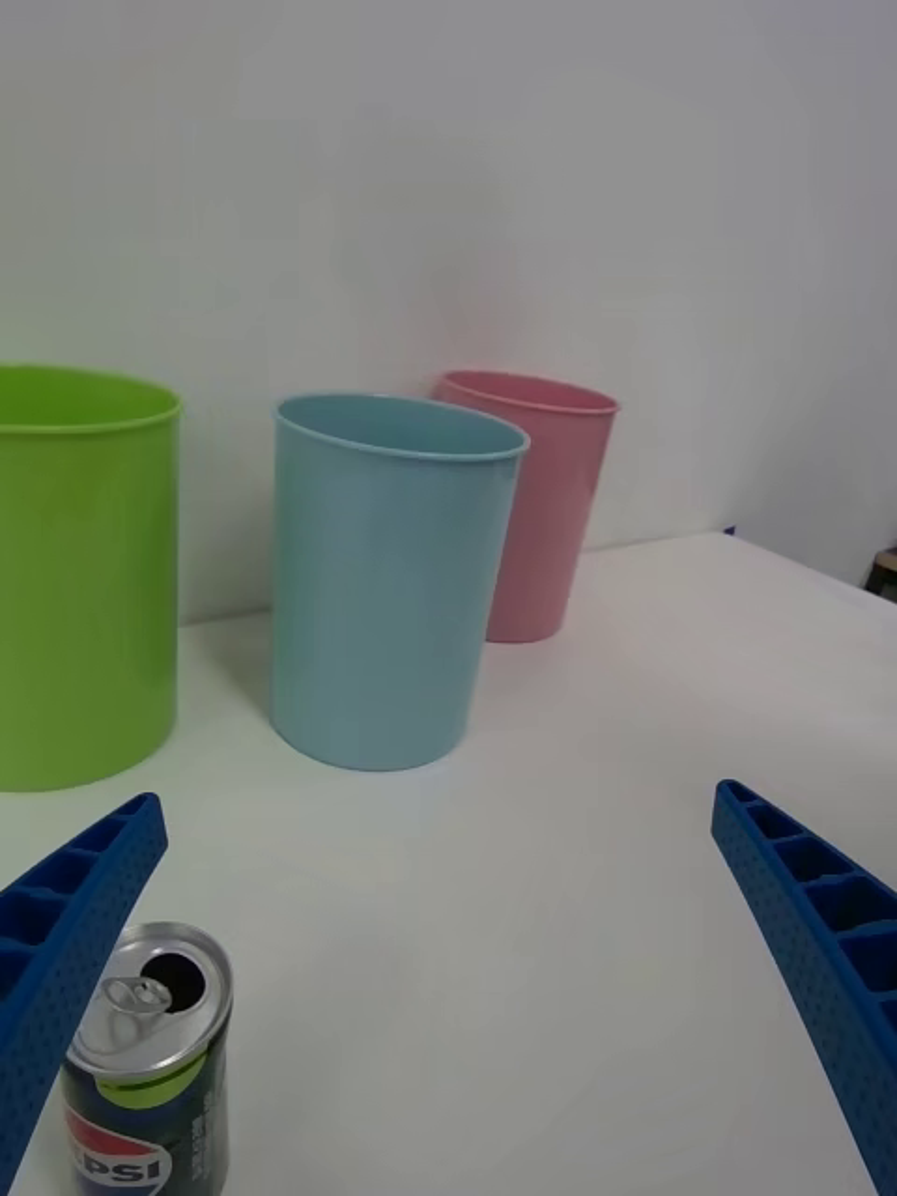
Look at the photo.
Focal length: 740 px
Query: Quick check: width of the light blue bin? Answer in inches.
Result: 5.6 inches
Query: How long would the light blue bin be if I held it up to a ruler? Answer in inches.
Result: I'd put the light blue bin at 10.6 inches.
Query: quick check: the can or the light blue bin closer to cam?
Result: The can is nearer the lens.
